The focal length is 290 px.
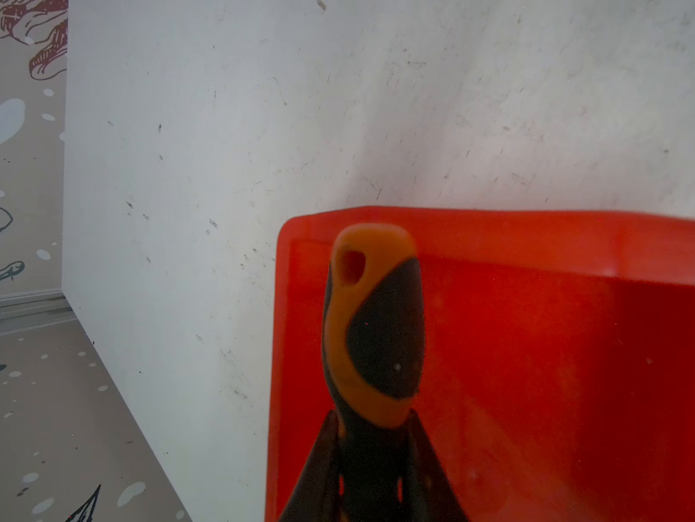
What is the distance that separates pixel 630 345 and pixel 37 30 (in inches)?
25.59

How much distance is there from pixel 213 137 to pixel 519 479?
26.6cm

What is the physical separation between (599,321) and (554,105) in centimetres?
7.4

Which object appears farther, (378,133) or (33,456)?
(33,456)

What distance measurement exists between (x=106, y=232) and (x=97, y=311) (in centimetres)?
11.8

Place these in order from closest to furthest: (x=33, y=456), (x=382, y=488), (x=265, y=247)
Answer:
(x=382, y=488), (x=265, y=247), (x=33, y=456)

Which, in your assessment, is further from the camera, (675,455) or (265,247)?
(265,247)

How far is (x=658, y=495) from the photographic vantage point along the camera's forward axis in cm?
9.0

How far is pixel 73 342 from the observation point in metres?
0.517

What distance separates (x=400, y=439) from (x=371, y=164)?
11.5cm

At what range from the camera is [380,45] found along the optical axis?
0.138 metres

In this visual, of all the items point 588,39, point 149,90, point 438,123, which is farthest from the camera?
point 149,90

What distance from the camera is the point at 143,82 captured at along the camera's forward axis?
0.282 metres

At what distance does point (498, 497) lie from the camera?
0.124 meters

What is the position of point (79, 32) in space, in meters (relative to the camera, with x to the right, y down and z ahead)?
(-0.312, -0.250, 0.361)

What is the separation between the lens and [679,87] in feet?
0.267

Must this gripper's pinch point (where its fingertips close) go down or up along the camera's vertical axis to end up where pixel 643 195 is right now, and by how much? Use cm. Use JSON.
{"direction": "up", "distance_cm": 6.9}

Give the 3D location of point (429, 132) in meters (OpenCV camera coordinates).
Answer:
(0.038, -0.055, 0.129)

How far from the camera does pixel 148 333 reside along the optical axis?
33.1 cm

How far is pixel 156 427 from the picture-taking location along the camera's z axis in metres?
0.343

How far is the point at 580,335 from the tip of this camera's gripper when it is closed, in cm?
8.1

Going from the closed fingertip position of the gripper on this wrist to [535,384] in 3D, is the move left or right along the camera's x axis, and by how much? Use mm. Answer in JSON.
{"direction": "right", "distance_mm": 67}

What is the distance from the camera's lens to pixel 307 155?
173mm

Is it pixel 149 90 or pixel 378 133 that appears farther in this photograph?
pixel 149 90

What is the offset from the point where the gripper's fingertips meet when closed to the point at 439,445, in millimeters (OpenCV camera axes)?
(38, 33, 43)

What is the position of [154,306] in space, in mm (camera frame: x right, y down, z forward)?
(-195, 43, 315)

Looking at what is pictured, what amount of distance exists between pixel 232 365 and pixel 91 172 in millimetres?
322
